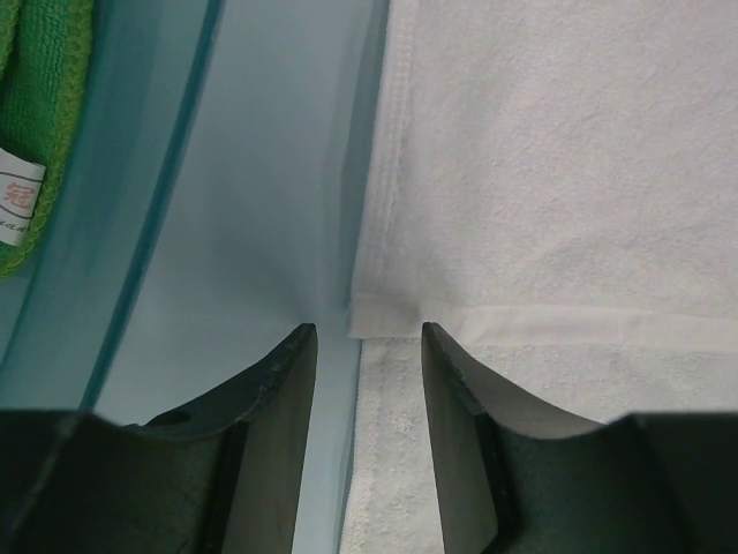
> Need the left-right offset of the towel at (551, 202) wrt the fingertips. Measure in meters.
0.067 m to the right.
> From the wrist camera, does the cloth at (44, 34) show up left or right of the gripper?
Left.
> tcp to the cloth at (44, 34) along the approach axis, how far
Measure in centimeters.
4.0 cm.
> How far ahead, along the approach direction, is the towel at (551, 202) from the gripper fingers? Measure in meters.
0.044 m.
